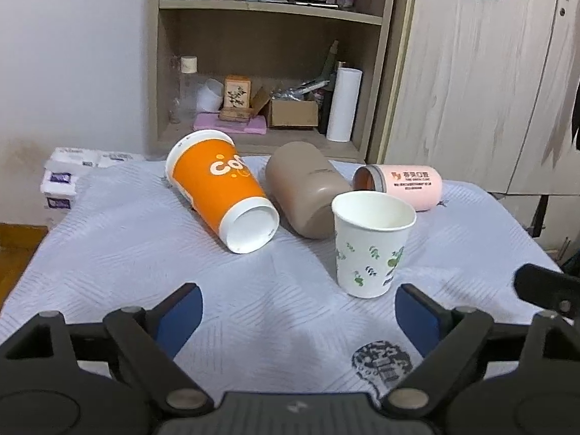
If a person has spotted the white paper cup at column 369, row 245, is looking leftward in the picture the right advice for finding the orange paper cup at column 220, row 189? yes
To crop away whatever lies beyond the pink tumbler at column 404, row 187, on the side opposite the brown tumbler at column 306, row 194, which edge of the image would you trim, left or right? right
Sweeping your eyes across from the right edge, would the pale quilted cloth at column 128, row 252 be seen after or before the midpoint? after
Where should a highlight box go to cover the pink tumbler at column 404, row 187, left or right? right
